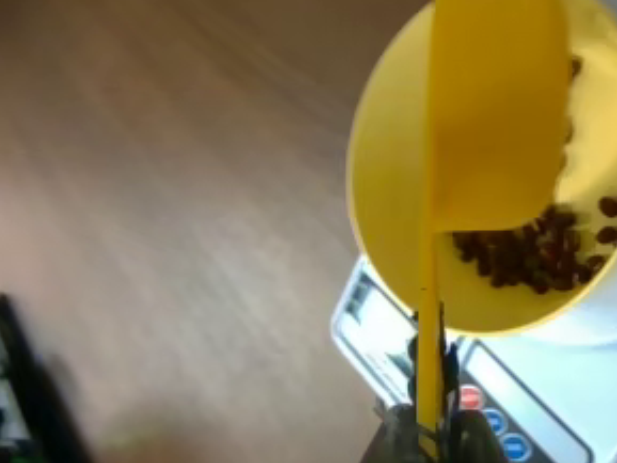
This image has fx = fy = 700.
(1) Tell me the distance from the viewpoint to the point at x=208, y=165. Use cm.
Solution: roughly 49.1 cm
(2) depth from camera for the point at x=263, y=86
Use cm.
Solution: roughly 45.3 cm
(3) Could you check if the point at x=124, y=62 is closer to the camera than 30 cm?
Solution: no
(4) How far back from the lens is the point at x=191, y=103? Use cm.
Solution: roughly 51.5 cm
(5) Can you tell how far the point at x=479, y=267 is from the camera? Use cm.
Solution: roughly 25.8 cm
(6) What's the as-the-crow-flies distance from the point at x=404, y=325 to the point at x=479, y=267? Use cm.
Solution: roughly 7.3 cm
